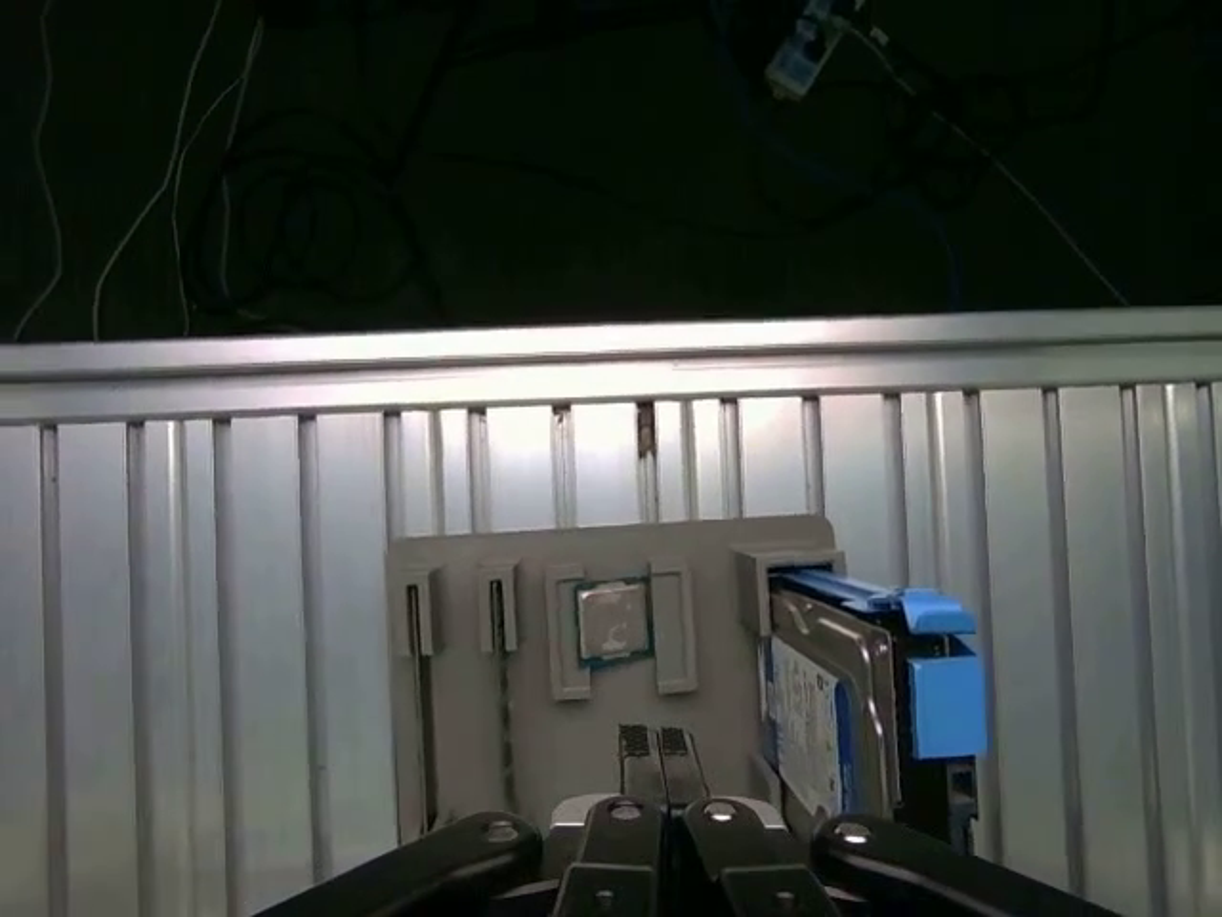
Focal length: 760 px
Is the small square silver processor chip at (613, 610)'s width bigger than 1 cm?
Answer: yes
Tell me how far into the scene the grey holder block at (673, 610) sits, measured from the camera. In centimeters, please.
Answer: approximately 34.3 cm
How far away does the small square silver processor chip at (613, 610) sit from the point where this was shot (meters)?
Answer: approximately 0.341 m
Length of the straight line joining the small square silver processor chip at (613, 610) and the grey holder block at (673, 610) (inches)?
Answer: approximately 1.1 in
